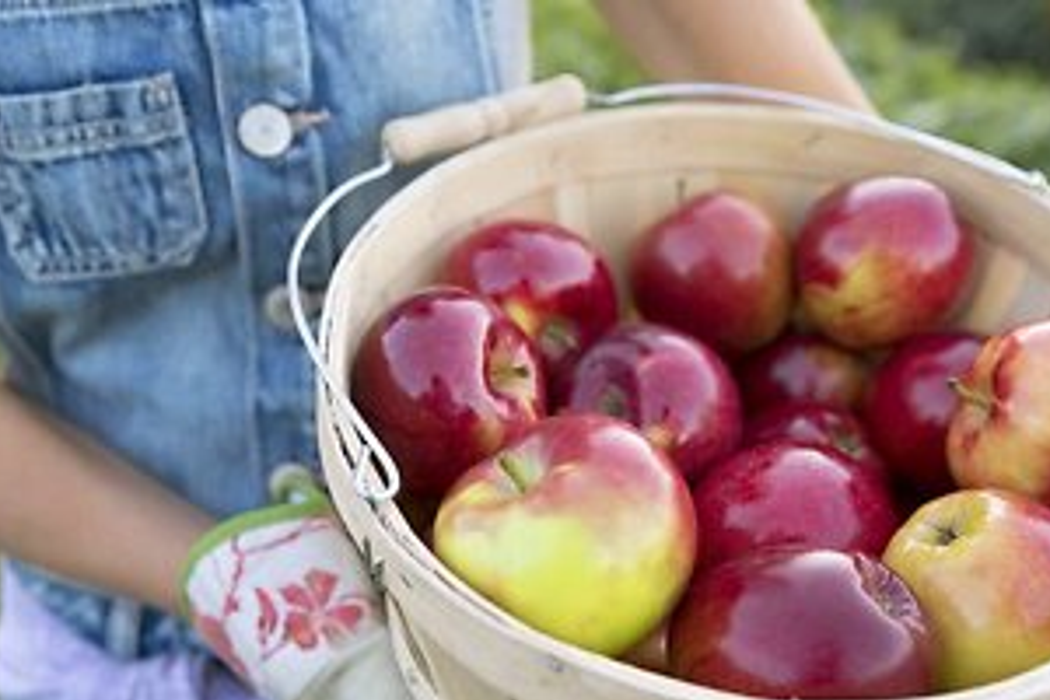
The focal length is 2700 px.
<question>What length does the red apple at x=803, y=628 have?</question>
<answer>0.08 metres</answer>
<question>Does the apple at x=572, y=530 fit in 0.05 metres of space side to side? Yes or no?</question>
<answer>no</answer>
